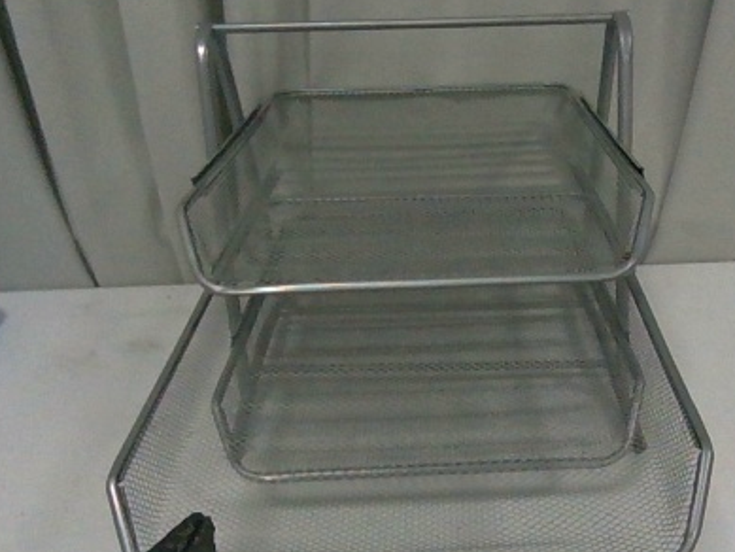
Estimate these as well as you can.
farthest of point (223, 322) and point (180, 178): Point (180, 178)
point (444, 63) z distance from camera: 668mm
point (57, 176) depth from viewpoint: 716mm
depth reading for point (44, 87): 671mm
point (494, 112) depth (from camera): 686mm
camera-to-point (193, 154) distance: 682mm
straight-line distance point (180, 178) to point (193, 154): 28mm
